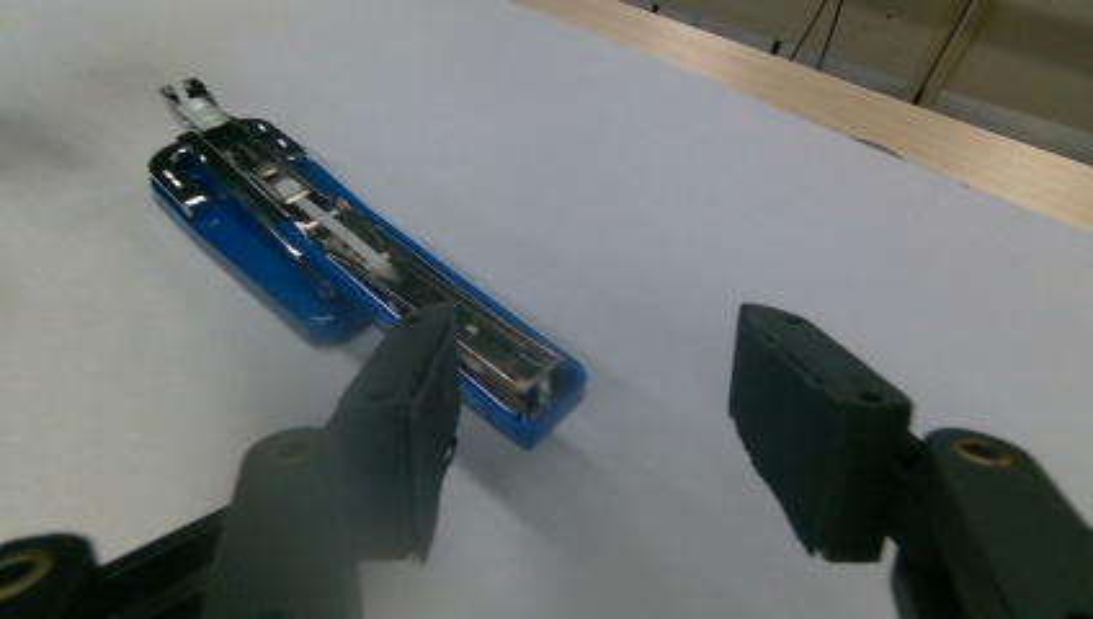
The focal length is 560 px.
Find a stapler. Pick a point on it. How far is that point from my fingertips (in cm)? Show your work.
Where the fingertips would meet: at (590, 341), depth ≈ 11.2 cm
Stapler: at (362, 272), depth ≈ 16.9 cm
Forward = object depth - fingertip depth = 16.9 - 11.2 = 5.7 cm
Right of the fingertips ≈ -6.4 cm
Down from the fingertips ≈ -1.8 cm
Total distance = √(forward² + right² + down²) = √(5.7² + (-6.4)² + (-1.8)²) = 8.8 cm
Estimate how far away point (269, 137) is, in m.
0.240
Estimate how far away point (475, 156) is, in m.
0.264
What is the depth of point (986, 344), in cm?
19.6
